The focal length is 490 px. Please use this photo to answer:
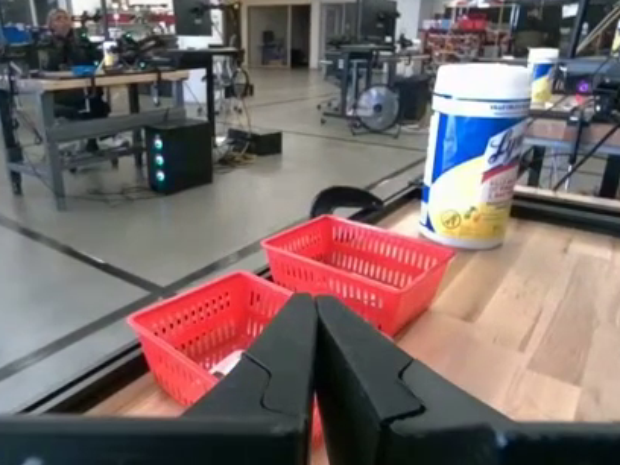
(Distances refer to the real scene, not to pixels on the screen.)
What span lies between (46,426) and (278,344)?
49 millimetres

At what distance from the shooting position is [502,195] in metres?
0.602

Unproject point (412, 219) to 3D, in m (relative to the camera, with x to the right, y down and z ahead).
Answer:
(0.142, -0.018, 0.702)

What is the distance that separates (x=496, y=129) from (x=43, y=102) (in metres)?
3.148

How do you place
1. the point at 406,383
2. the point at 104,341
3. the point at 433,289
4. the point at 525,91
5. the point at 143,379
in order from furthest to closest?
the point at 104,341 → the point at 525,91 → the point at 433,289 → the point at 143,379 → the point at 406,383

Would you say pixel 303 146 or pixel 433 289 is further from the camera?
pixel 303 146

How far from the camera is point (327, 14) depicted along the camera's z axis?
5.180m

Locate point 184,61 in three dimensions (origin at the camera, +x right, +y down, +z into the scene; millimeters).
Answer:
(-943, -1280, 3634)

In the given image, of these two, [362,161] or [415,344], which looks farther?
[362,161]

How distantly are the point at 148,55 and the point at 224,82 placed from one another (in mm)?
1180

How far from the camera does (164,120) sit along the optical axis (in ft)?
11.586

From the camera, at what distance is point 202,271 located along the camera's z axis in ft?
7.798

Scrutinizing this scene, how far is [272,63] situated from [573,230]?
5165 millimetres

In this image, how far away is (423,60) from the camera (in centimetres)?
503.5

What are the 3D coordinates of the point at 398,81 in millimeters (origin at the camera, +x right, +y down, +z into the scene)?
(876, -1509, 4996)

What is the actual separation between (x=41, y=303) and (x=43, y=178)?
157.3 centimetres

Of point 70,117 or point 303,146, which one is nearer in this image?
point 70,117

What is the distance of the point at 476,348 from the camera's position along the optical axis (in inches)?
16.63

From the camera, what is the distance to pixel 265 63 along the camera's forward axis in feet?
17.773

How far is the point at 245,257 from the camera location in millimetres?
2532

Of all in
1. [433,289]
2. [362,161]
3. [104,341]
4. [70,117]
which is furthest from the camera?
[362,161]

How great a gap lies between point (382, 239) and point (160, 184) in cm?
311.8

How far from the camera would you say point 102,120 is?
3290 mm
